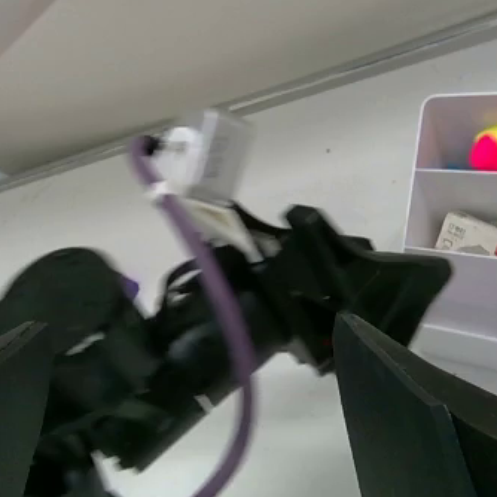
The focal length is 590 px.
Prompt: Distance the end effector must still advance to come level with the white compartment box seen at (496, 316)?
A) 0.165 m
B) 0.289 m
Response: A

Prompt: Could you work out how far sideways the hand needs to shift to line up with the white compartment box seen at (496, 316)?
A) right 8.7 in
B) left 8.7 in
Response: A

